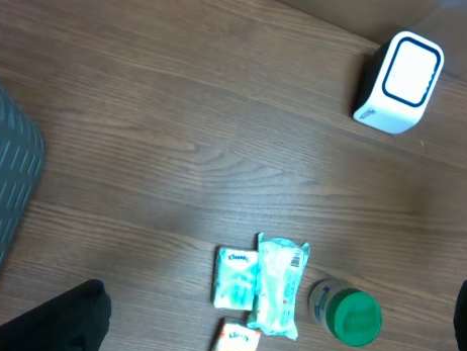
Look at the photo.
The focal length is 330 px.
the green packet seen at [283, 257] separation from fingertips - 35.6 centimetres
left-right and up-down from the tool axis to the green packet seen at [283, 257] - right by 2.1 centimetres / down by 21.3 centimetres
